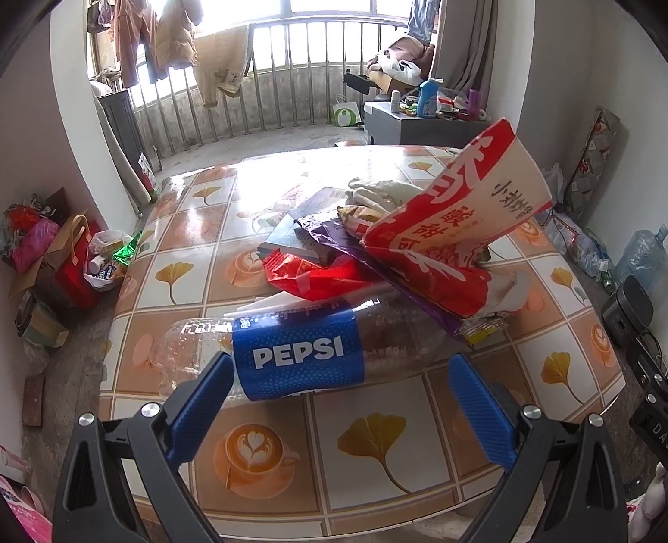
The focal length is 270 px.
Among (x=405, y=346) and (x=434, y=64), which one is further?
(x=434, y=64)

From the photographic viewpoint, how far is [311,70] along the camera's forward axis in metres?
1.76

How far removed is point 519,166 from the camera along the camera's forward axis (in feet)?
0.38

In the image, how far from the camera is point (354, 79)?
1.44 m

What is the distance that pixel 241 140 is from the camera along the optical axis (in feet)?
6.66

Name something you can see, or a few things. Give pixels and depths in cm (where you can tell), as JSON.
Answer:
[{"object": "empty Pepsi bottle", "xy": [294, 355], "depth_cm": 14.4}, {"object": "tall red-and-cream snack bag", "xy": [459, 221], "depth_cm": 15.7}, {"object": "purple wrapper", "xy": [333, 241]}, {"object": "table", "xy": [381, 445], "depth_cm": 14.5}]

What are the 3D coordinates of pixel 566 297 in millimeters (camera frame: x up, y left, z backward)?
(-26, -263, -215)

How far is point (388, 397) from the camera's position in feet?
0.55

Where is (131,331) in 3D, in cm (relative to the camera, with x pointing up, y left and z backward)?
(-5.7, 20.4, -20.6)

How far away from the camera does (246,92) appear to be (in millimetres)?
1804

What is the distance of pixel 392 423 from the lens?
0.15 metres

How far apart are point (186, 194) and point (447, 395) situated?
461 millimetres

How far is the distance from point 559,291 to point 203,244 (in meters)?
0.42

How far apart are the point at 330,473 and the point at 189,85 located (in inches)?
101.05

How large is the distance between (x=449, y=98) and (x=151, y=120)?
7.893 feet

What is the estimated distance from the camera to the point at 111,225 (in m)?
0.85

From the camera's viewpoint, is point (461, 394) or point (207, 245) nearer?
point (461, 394)

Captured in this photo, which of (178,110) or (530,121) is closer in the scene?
(530,121)
